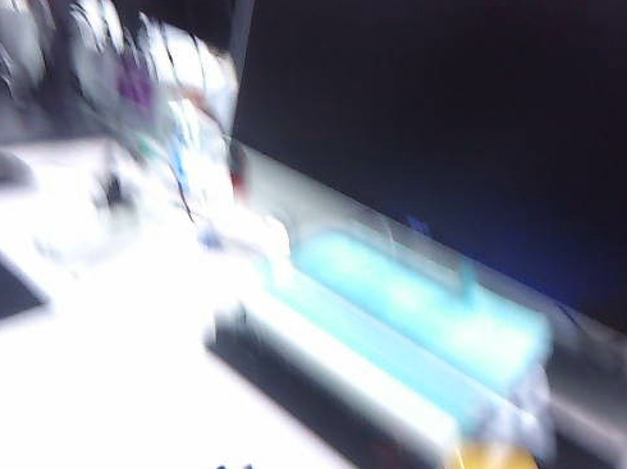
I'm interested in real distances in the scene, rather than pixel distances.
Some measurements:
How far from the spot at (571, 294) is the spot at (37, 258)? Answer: 57.9 centimeters.
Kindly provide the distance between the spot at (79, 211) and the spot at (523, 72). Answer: 55.2 centimeters.
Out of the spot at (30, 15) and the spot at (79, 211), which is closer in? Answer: The spot at (79, 211).
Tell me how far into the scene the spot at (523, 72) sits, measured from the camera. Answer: 44.5 centimeters.
